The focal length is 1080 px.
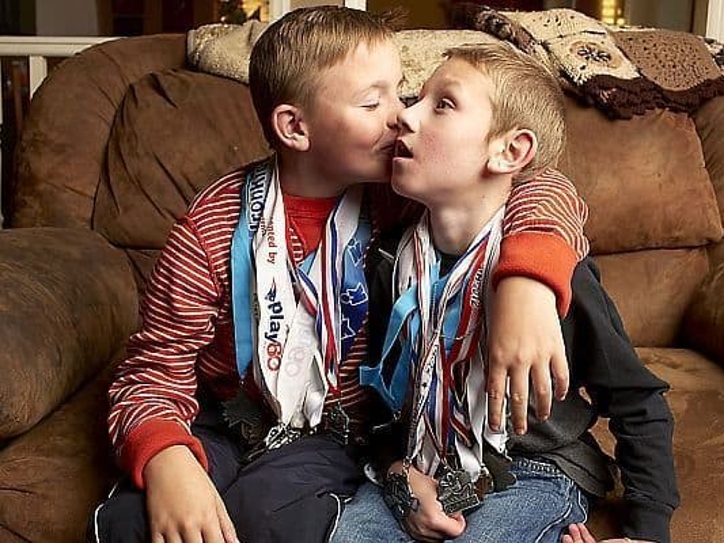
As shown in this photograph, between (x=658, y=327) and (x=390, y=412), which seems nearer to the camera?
(x=390, y=412)

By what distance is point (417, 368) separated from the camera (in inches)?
51.1

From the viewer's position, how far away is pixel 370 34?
4.38ft

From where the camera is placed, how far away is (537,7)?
13.2ft

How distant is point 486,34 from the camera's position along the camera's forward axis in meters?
2.32

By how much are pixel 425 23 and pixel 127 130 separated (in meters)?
1.92

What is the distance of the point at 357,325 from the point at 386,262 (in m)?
0.09

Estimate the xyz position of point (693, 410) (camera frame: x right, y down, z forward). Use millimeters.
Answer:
(520, 218, 1708)

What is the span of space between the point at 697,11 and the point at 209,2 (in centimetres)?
152

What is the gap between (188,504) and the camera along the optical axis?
4.08ft

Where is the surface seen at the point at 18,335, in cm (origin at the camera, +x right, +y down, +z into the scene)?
(-47, 9, 149)

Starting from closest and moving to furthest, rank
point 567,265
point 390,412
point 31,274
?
point 567,265, point 390,412, point 31,274

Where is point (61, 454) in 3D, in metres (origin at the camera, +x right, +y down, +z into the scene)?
(-0.40, 0.25, 1.45)

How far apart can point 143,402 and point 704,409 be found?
885 mm

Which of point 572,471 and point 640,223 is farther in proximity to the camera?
point 640,223

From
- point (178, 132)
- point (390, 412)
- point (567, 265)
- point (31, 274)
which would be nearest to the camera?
point (567, 265)

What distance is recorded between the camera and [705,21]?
3.01 metres

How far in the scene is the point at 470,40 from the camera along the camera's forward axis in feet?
7.42

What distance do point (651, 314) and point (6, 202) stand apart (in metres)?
1.95

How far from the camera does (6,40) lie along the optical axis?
2.89 m

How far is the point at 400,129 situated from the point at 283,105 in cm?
17

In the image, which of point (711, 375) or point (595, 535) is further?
point (711, 375)

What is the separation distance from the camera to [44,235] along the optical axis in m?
1.94
